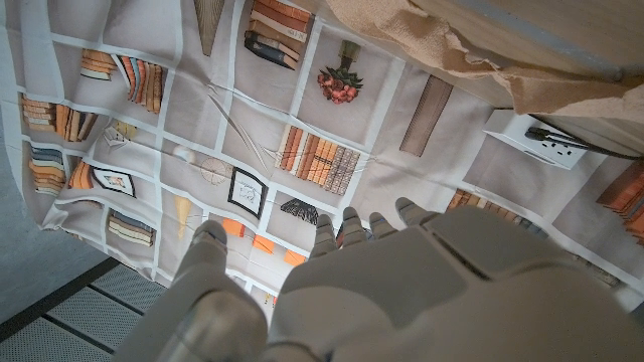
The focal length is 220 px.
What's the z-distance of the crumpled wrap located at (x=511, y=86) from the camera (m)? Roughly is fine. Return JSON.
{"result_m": 0.28}

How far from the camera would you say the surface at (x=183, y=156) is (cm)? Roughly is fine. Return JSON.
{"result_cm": 58}

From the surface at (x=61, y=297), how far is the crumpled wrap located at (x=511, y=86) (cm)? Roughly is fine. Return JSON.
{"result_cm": 202}

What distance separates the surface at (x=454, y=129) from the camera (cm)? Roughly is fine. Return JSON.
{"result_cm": 47}

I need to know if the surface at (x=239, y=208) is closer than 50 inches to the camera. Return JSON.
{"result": true}

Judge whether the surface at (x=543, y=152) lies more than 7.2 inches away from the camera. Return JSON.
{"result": true}

